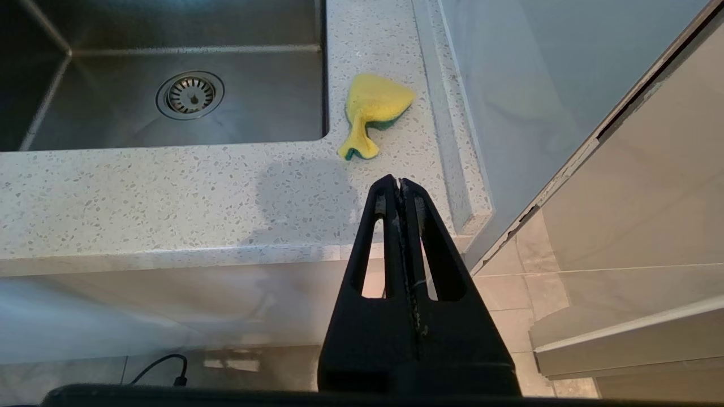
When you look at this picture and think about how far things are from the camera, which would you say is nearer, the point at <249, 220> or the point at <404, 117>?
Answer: the point at <249, 220>
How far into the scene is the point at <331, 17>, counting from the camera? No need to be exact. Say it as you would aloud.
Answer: forty-two centimetres
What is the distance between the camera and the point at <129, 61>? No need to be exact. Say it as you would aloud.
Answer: sixty-eight centimetres
